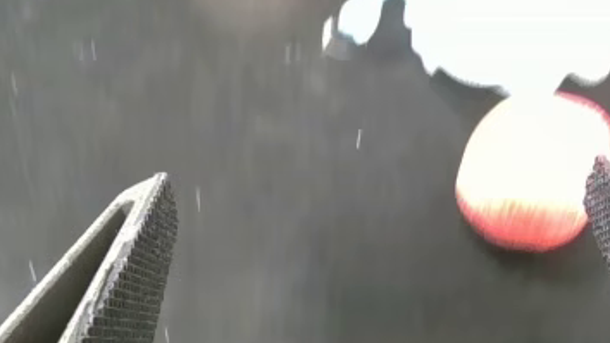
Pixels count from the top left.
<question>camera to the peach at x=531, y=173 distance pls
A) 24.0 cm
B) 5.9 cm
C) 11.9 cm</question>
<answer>A</answer>
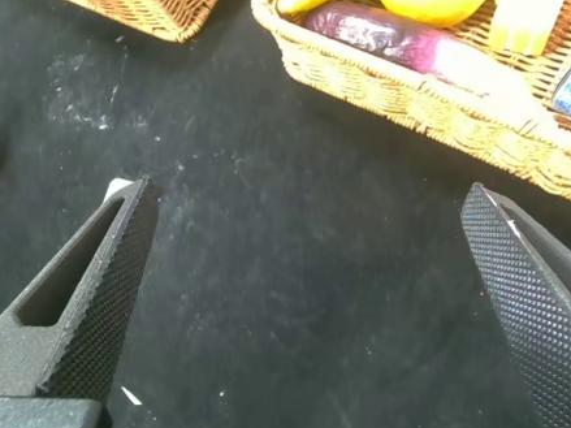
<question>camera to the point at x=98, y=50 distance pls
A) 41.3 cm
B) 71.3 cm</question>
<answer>A</answer>
